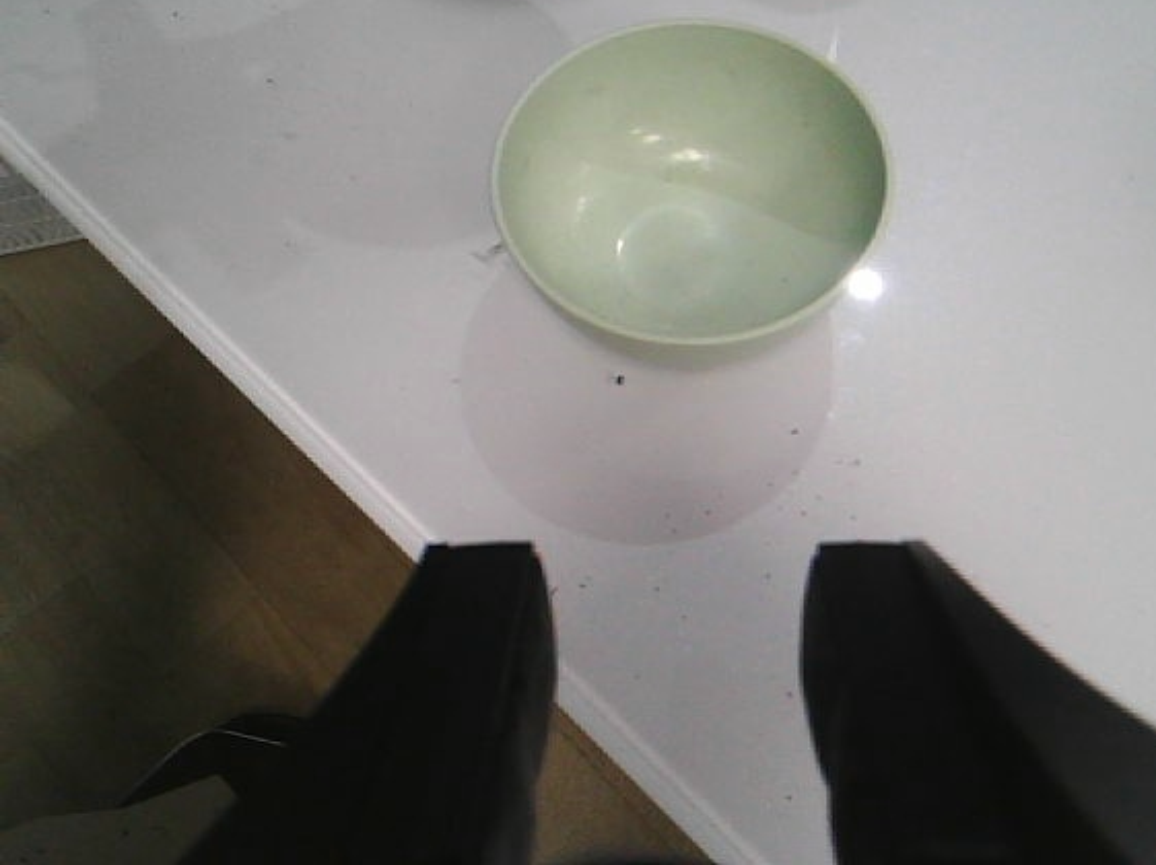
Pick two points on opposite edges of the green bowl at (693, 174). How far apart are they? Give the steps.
Real size ≈ 12.8 cm
Edge pixels: (493, 183), (885, 183)
Size in the image = 885 - 493 = 392 px
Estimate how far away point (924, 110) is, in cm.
42.6
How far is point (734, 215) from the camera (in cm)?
38.6
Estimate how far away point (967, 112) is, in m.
0.43
